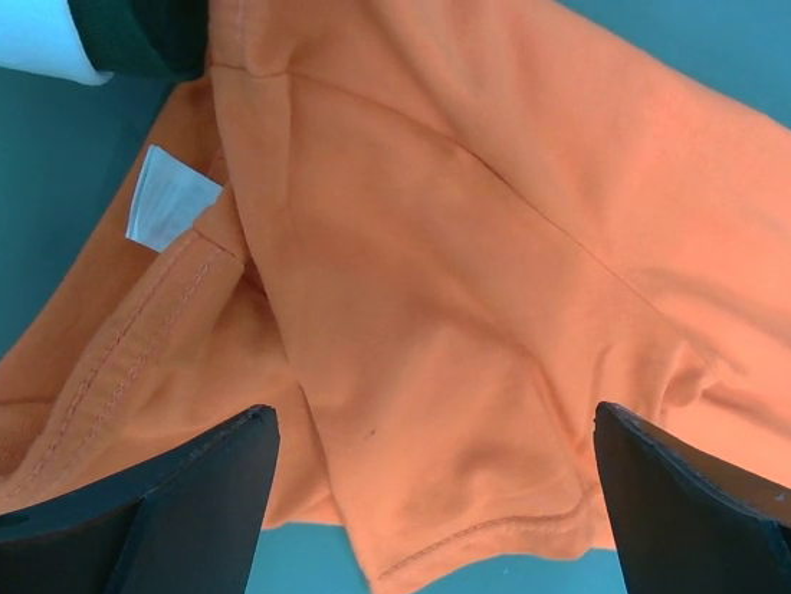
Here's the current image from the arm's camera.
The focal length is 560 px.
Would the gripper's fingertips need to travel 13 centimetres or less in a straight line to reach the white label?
yes

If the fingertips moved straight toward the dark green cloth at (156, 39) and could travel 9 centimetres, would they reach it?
no

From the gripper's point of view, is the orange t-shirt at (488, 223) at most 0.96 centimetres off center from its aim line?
no

